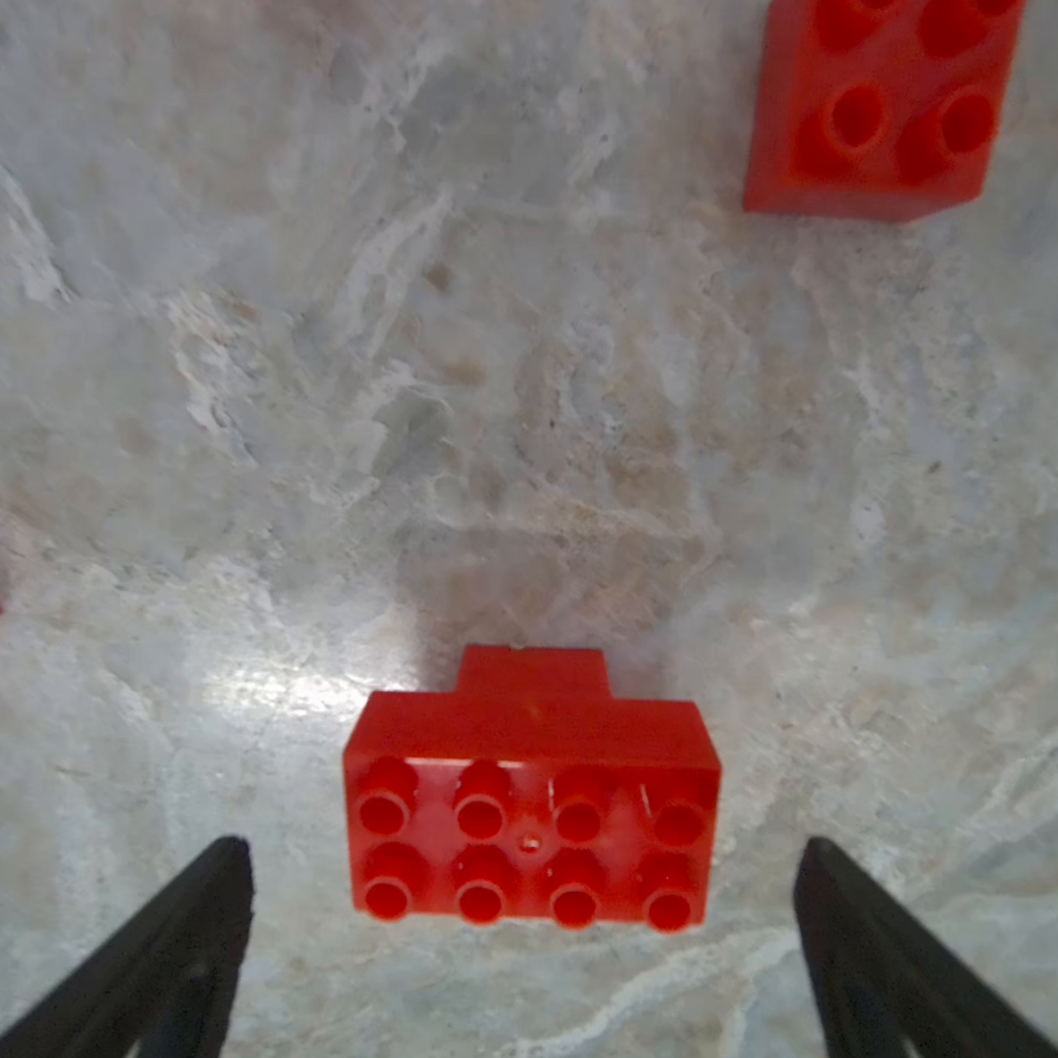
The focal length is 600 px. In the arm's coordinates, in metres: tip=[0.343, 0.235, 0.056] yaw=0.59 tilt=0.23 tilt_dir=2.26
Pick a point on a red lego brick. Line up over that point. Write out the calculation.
Red lego brick: pixel (531, 796)
Going straight down, the gripper lands at: (540, 838)
Gap right in the image ~ -0.001 m
Gap up in the image ~ 0.008 m
Image right, in the arm's axes = (cos(yaw), sin(yaw)) = (cos(0.59), sin(0.59)) = (0.831, 0.556)
Image up, in the arm's axes = (-sin(yaw), cos(yaw)) = (-0.556, 0.831)
Move = gap right * image right + gap up * image up = -0.001 * (0.831, 0.556) + 0.008 * (-0.556, 0.831) = (-0.005, 0.006) m
Target = tip + move = (0.343, 0.235) + (-0.005, 0.006) = (0.338, 0.241) m
Distance to move = sqrt((-0.005)**2 + 0.006**2) = 0.008 m
Lined up already (within 0.02 m)? 0.008 < 0.02, so yes
